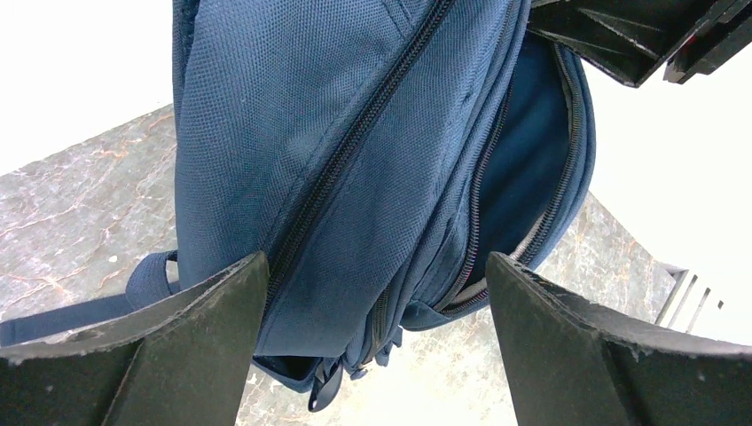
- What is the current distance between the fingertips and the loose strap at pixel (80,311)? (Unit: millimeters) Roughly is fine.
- about 401 mm
